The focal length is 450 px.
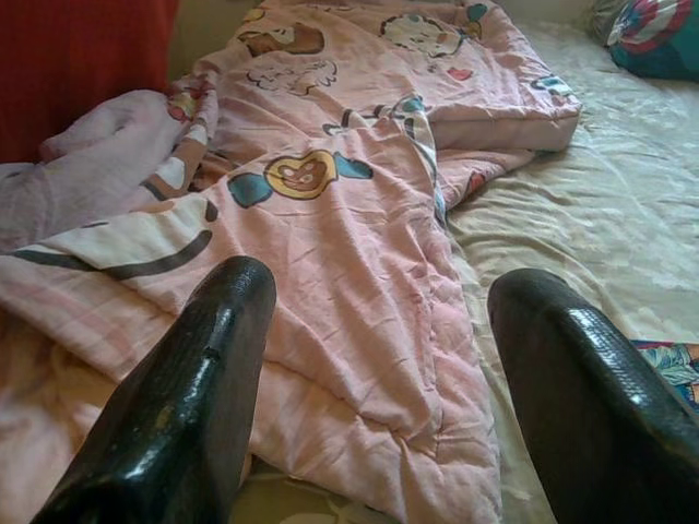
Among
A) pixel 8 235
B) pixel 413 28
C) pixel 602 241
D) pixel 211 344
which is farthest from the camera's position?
pixel 413 28

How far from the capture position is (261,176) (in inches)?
16.24

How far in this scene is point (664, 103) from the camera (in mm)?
910

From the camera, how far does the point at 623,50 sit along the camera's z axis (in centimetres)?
103.4

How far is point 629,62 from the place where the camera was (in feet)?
3.392

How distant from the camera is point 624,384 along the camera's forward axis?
60 millimetres

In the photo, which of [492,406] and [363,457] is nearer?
[363,457]

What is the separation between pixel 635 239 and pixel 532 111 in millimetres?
221

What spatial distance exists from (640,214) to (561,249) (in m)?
0.178

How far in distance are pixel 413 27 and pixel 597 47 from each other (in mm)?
549

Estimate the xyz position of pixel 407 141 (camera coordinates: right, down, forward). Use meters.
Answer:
(0.060, -0.128, 0.464)

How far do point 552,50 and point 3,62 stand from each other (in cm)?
115.3

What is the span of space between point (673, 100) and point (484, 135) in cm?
63.5

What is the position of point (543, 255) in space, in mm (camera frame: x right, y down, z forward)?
(211, -7, 479)

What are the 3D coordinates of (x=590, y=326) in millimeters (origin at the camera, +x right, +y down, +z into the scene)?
(39, 10, 70)

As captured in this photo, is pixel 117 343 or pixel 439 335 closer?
pixel 117 343

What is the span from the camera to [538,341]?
79 millimetres

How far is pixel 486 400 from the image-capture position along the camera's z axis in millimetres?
310

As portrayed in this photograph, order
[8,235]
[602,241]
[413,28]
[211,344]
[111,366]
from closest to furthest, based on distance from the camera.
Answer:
1. [211,344]
2. [111,366]
3. [8,235]
4. [602,241]
5. [413,28]

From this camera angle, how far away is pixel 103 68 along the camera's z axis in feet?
1.579

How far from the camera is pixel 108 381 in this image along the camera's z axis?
0.849 ft

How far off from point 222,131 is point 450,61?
1.767 feet

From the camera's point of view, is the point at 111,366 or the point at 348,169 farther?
the point at 348,169
